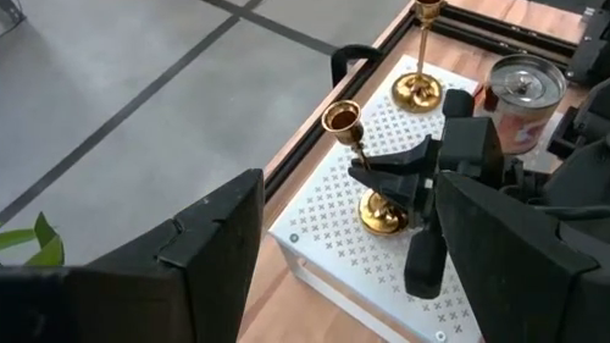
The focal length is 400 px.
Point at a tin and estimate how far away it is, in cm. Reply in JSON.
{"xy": [521, 93], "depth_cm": 41.1}
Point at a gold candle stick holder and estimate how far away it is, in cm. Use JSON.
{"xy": [417, 90], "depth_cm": 52.1}
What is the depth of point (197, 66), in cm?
211.4
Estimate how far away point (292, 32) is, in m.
2.196
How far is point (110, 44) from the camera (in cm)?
231.3
